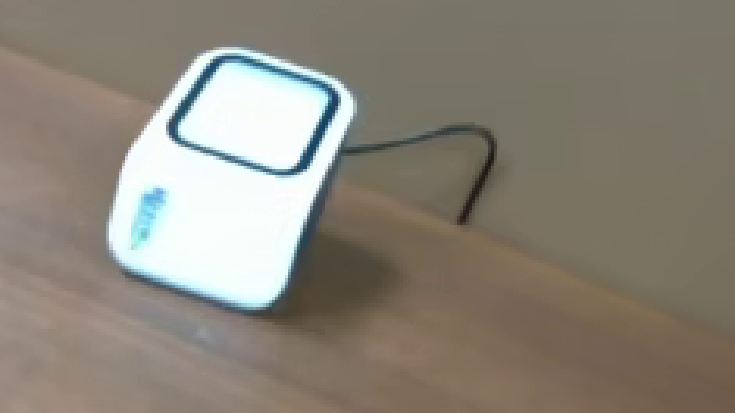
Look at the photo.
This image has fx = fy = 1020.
Query: Would you say the white barcode scanner is wider than 2 in? Yes or no?
Result: yes
Query: What's the camera depth reading for the white barcode scanner? Roughly is fine. Answer in a sentence.
Result: The scene depth at the white barcode scanner is 19 in.
